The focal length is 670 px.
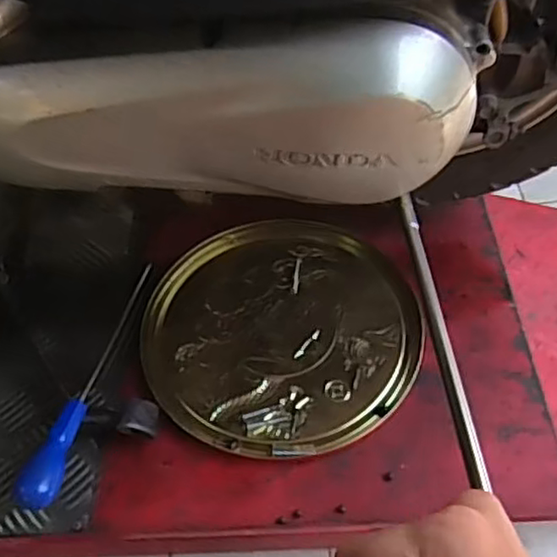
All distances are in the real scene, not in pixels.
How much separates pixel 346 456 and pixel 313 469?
3.0 cm

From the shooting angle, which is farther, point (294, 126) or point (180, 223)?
point (180, 223)

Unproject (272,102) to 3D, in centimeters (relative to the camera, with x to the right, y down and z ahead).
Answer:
(-0.4, -11.0, 41.3)

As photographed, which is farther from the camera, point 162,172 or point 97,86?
point 162,172

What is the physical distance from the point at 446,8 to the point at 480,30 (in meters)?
0.026

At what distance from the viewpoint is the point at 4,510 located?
56.6cm

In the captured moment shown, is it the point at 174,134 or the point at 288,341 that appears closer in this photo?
the point at 174,134

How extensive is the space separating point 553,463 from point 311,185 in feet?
1.023

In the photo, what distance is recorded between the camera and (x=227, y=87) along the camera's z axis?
0.405m

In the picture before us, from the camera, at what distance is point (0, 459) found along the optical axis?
591 mm

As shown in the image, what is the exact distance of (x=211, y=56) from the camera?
0.392m

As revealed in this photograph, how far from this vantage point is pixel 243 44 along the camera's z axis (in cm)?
39.1

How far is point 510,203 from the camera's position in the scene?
100.2cm

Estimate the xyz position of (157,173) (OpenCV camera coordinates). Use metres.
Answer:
(-0.082, -0.070, 0.446)

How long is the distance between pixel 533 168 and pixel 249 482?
15.18 inches

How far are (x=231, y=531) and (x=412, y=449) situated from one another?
0.533 ft

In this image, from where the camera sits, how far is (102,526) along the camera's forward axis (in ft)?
1.805

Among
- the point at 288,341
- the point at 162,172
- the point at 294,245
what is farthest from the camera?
the point at 294,245

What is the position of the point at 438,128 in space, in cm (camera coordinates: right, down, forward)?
(9.7, -9.1, 40.3)

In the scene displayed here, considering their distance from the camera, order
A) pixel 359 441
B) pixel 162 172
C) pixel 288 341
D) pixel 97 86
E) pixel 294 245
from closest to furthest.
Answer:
pixel 97 86 < pixel 162 172 < pixel 359 441 < pixel 288 341 < pixel 294 245

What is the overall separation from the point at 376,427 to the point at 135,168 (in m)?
0.302

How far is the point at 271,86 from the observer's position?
1.337 feet

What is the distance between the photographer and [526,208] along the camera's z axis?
0.995m
